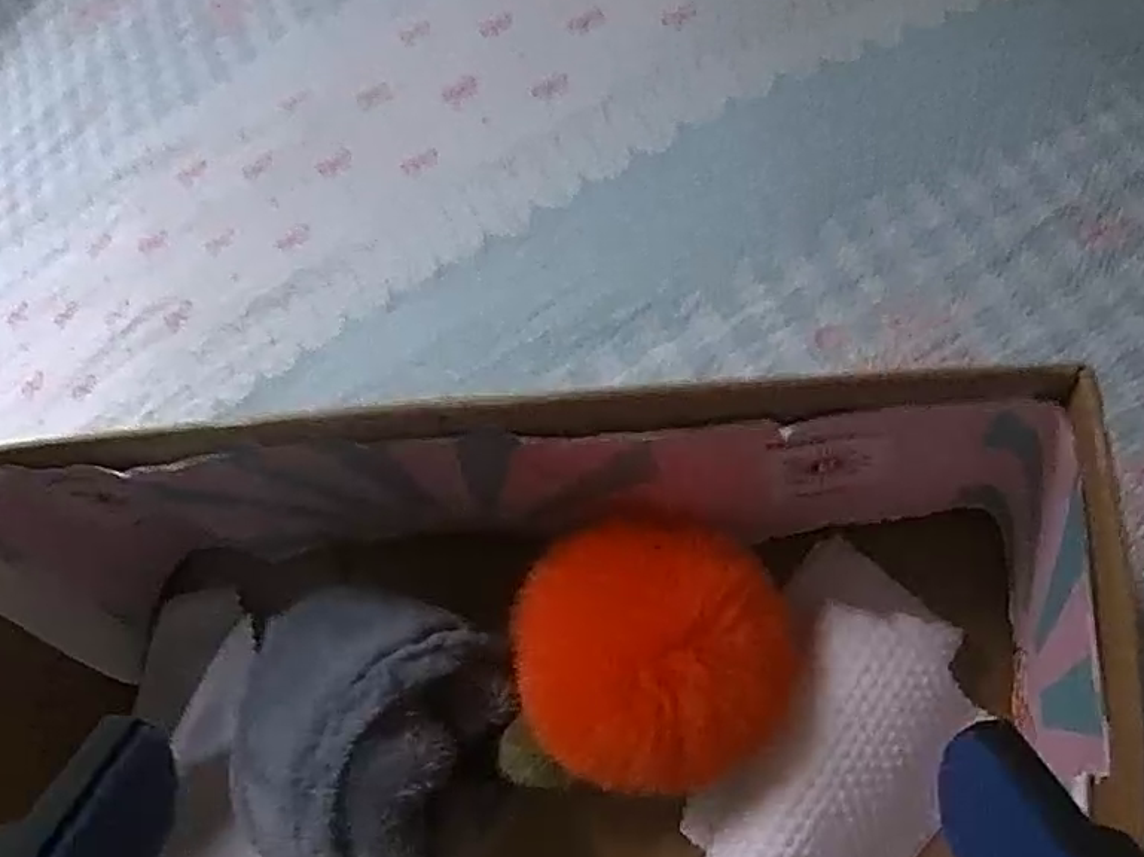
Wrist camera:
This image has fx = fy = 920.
1. If the robot grabbed at the view's centre and missed the rolled grey-blue towel @ [369, 732], on which side of the rolled grey-blue towel @ [369, 732] did that attempt land, right or left?
Right.
2. If one arm comes in from the left edge of the photo and another from the right, which arm is farther from the white paper towel @ [845, 793], left or right?
Left.
